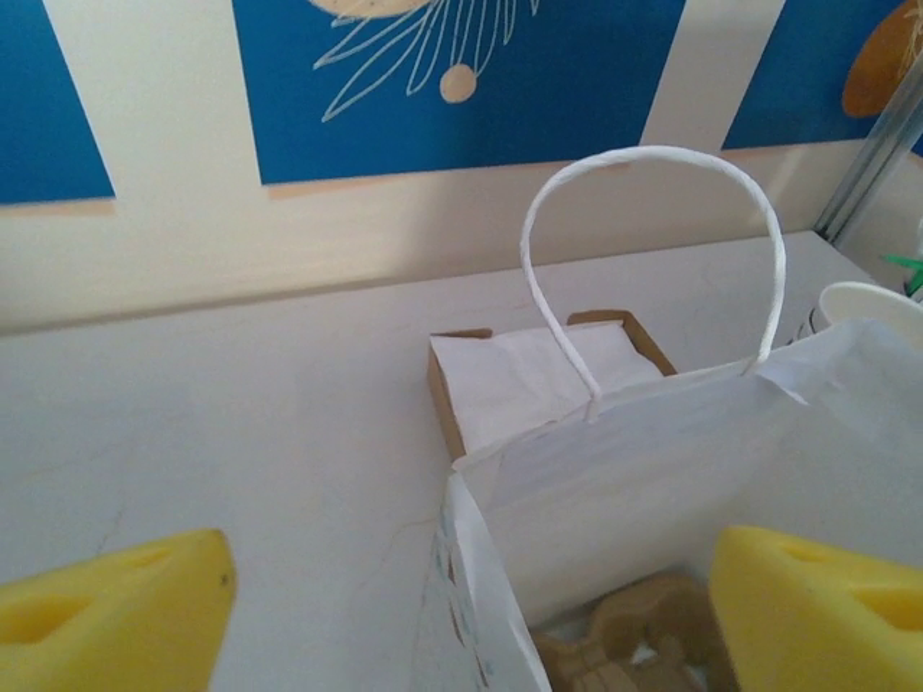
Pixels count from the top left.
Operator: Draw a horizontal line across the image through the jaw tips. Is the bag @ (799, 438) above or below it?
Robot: above
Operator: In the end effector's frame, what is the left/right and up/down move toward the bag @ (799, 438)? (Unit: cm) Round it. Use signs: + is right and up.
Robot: 17, -10
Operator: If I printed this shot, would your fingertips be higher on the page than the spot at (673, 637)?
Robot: yes
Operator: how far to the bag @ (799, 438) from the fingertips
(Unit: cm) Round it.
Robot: 27
